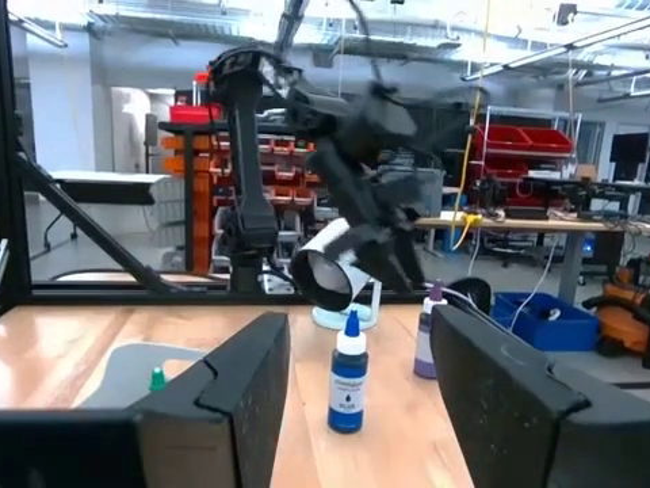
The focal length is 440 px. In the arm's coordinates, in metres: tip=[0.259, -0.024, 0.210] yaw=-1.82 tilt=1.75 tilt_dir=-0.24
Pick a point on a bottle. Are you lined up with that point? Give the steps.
Bottle: at (348, 372)
Going straight down, the gripper lands: below the picture
Offset right in the picture ~ 0.021 m
Offset up in the picture ~ 0.258 m
Picture right, in the arm's axes = (cos(yaw), sin(yaw)) = (cos(-1.82), sin(-1.82)) = (-0.247, -0.969)
Picture up, in the arm's axes = (-sin(yaw), cos(yaw)) = (0.969, -0.247)
Move = offset right * picture right + offset up * picture up = 0.021 * (-0.247, -0.969) + 0.258 * (0.969, -0.247) = (0.245, -0.084) m
Goal = tip + move = (0.259, -0.024) + (0.245, -0.084) = (0.504, -0.108) m
Length of the move = sqrt(0.245**2 + (-0.084)**2) = 0.259 m
Lined up (within 0.02 m)? 0.259 >= 0.02, so no
